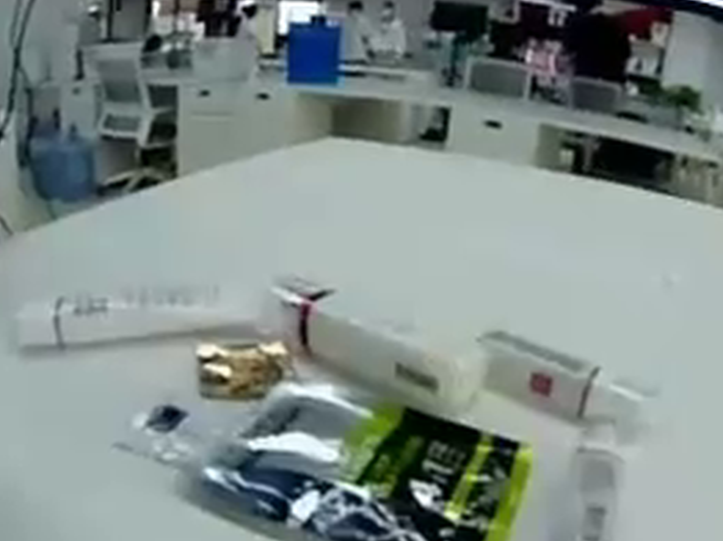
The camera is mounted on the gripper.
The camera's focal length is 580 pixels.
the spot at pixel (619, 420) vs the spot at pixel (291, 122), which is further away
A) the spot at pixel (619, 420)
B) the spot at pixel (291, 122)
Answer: B
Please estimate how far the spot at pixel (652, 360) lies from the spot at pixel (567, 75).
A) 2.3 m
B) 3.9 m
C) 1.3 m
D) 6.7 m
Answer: B
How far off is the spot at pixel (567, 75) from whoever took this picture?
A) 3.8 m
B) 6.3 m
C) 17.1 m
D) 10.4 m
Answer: A
